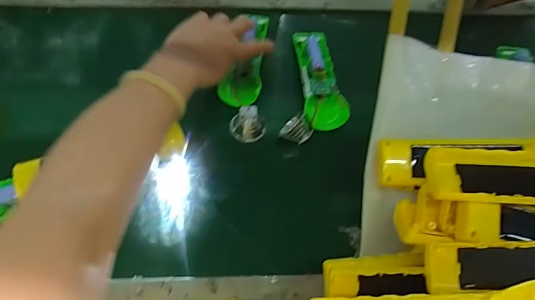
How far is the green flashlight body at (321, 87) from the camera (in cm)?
48.9
